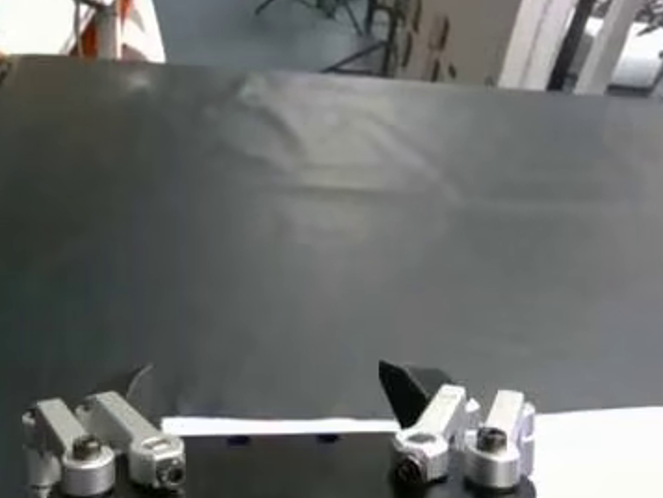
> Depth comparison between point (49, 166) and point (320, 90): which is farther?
point (320, 90)
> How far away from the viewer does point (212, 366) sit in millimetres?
285
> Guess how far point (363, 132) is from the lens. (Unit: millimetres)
488
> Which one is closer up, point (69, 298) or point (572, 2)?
point (69, 298)
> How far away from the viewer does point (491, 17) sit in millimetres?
1367
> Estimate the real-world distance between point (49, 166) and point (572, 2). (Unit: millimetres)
1177
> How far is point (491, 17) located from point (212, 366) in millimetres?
1281
